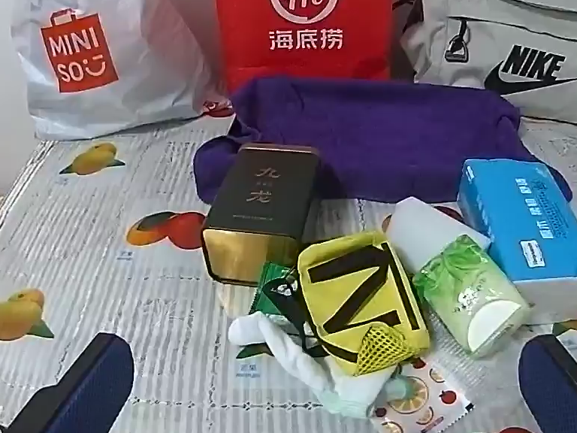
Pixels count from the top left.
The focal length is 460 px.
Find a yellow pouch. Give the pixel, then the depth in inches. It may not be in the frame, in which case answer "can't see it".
(362, 301), 12.4 inches

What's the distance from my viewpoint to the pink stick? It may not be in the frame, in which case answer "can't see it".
can't see it

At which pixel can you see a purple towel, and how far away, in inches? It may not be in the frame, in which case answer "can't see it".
(373, 139), 21.5 inches

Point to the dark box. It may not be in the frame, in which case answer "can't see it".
(261, 210)

